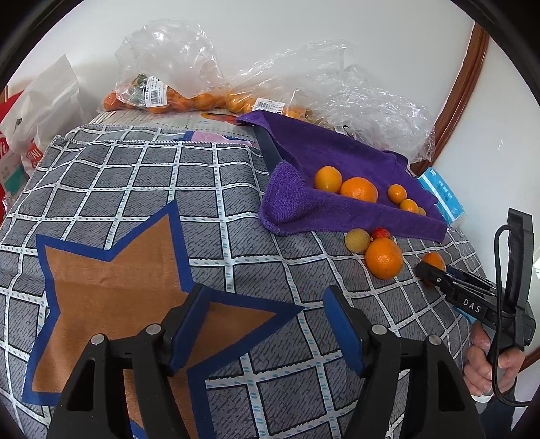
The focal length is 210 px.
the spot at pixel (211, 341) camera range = 4 inches
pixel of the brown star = (111, 277)
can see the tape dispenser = False
